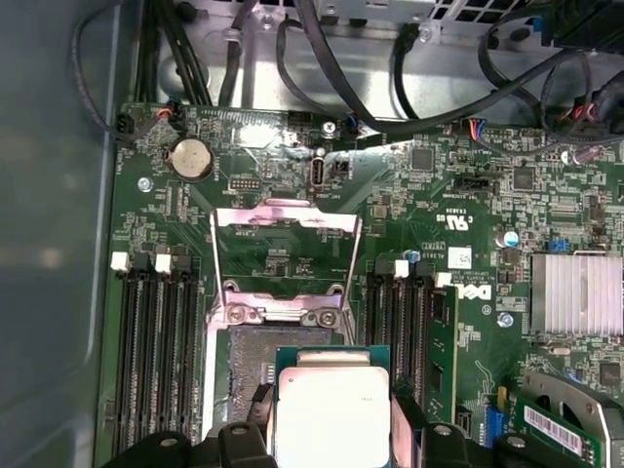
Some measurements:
> Is the cpu nearer the camera than the finned heatsink, or is it the reverse?
The cpu is closest.
> Across, is the coin battery bigger than 0.04 m?
no
> Checking: how far is the open motherboard socket from my camera right now, in metres?
0.20 m.
